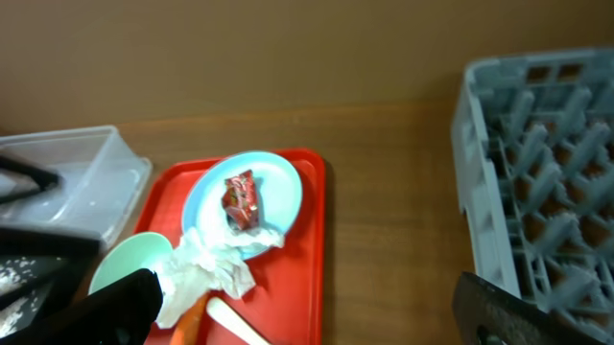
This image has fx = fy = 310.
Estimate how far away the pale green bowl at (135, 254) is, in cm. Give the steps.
Actual size ≈ 10.0 cm
Edges: (95, 272), (167, 240)
Size in pixels = √((167 − 95)² + (272 − 240)²) = 79 px
Depth = focal length × actual size / size in pixels = 310 × 10.0 / 79 = 39.2 cm
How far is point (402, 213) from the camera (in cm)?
40.1
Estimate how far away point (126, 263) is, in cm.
42.4
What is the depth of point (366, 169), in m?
0.457
